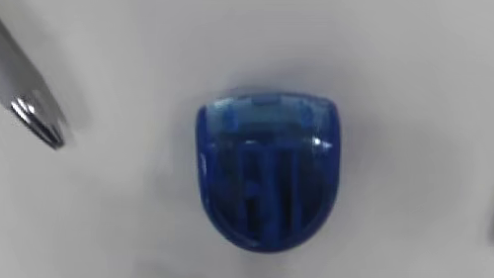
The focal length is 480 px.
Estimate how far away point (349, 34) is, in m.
0.126
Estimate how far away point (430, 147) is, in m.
0.136
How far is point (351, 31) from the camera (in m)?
0.125
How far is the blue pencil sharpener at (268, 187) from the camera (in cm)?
12.9
